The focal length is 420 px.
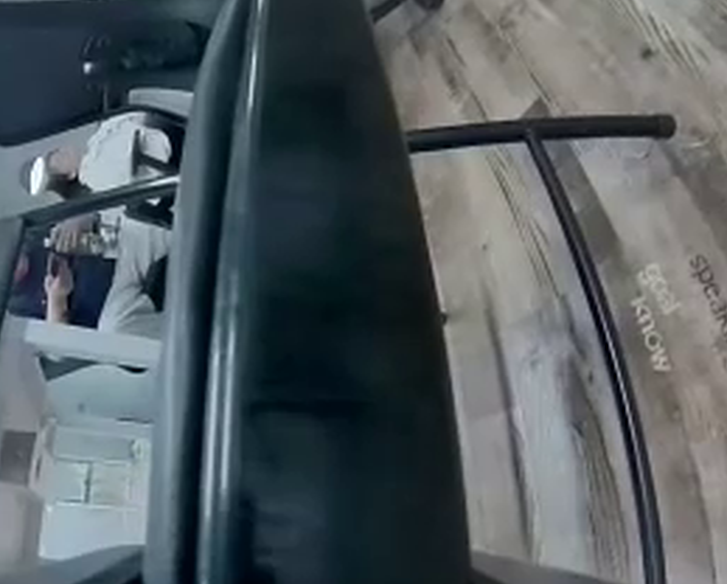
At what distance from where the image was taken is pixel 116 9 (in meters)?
0.65

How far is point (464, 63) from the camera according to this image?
80.5 cm

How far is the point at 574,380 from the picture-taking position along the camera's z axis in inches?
18.97

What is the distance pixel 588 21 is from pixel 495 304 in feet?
1.46

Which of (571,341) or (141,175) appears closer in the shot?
(571,341)

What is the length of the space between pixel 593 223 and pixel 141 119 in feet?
6.76

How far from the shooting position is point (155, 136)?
182.5 centimetres

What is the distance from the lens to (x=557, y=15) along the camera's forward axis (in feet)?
2.01

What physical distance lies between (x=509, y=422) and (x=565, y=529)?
155 mm

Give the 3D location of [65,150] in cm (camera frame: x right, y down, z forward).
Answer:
(-167.9, -87.7, 204.4)

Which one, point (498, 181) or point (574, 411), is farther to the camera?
point (498, 181)

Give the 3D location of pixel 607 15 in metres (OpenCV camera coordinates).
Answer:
(0.355, -0.393, 0.531)

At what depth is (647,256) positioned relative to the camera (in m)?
0.44

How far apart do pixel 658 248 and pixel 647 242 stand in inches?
0.60

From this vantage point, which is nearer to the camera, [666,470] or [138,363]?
[666,470]

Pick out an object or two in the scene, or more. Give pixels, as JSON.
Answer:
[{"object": "seat", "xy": [298, 338]}]

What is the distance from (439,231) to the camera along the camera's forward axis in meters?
0.78

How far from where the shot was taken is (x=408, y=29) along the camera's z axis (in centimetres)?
102.6
